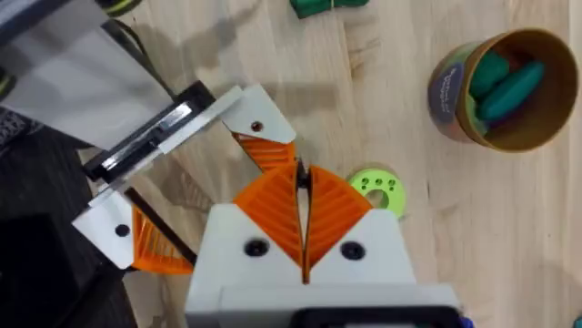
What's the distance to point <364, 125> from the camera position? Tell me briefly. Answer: Somewhere near 45.3 centimeters.
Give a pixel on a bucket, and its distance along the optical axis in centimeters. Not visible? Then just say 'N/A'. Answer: <502, 87>, 39.6 centimeters
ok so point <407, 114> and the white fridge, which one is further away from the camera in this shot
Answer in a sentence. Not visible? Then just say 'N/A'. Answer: N/A
